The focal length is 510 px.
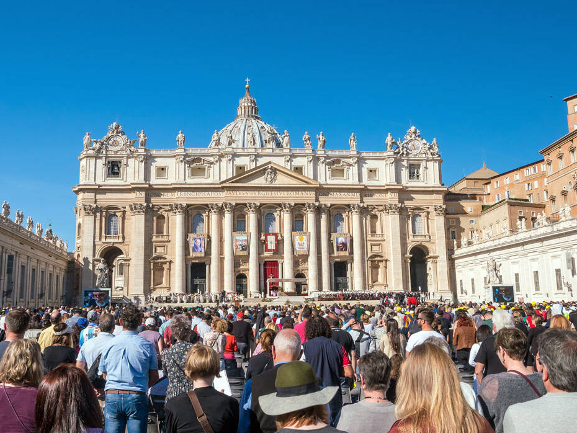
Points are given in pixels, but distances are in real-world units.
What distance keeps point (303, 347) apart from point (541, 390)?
11.1 ft

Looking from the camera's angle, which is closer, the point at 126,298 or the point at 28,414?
the point at 28,414

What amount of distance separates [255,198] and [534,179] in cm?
3363

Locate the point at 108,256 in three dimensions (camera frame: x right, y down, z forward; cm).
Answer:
(-2165, 481, 6128)

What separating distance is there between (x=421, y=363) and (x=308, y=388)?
29.7 inches

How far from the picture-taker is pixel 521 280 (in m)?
44.1

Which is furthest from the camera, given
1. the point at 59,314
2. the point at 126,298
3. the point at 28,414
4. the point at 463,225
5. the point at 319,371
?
the point at 463,225

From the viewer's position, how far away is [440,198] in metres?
64.4

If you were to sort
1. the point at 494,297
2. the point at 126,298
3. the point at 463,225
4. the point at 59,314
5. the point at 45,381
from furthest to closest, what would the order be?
the point at 463,225 → the point at 126,298 → the point at 494,297 → the point at 59,314 → the point at 45,381

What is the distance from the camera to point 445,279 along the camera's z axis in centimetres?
6158

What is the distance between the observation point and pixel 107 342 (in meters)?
6.95

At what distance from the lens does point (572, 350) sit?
3.44m

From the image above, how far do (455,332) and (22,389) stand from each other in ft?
32.2

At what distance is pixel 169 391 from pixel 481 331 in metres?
5.04

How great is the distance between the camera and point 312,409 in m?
3.24

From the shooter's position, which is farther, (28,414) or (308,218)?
(308,218)

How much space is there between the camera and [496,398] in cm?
444

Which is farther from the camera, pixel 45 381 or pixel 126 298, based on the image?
pixel 126 298

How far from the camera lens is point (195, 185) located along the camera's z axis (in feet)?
196

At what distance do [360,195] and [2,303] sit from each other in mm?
39939

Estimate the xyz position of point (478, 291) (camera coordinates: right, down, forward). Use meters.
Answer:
(19.84, 7.90, 53.68)

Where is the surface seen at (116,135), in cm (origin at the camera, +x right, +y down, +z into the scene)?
(-2058, -966, 6134)

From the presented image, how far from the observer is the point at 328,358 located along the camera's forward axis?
6740 mm
